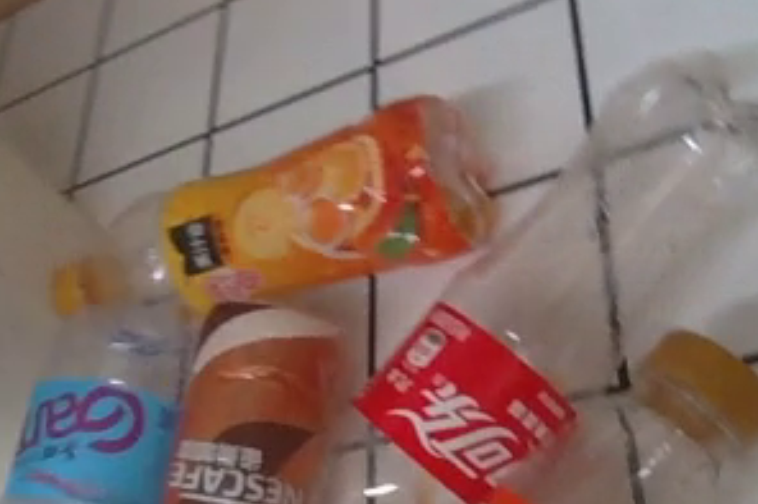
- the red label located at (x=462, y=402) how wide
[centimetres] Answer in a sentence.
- I'd estimate 5.3cm.
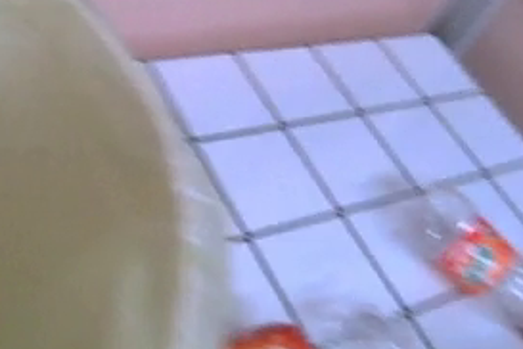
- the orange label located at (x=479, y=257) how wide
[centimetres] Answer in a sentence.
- I'd estimate 5.4cm.
